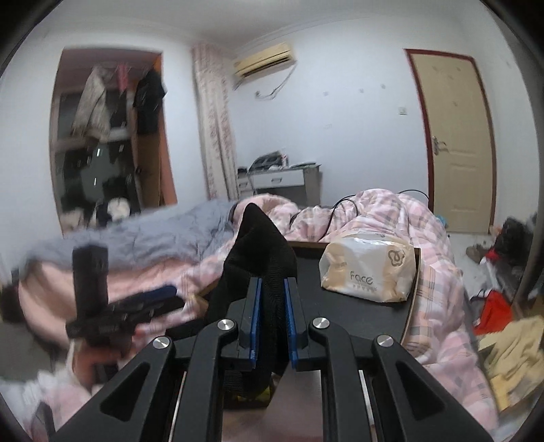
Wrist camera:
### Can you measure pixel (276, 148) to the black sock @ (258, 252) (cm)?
247 cm

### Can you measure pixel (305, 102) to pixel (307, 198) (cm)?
113 cm

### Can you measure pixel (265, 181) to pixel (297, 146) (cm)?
60 cm

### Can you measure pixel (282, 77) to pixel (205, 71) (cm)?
91 cm

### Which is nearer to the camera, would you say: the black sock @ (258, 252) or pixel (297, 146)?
the black sock @ (258, 252)

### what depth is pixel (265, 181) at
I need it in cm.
214 cm

